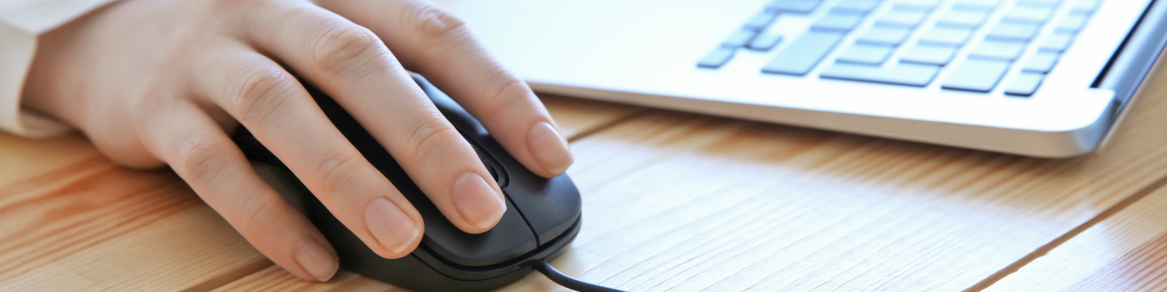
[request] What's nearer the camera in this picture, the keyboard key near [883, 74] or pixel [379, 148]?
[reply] pixel [379, 148]
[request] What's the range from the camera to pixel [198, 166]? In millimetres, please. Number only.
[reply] 235
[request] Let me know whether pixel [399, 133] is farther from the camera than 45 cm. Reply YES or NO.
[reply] NO
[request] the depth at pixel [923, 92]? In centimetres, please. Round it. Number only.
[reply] 25
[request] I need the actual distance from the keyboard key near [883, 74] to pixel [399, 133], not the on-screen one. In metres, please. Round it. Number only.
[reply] 0.13
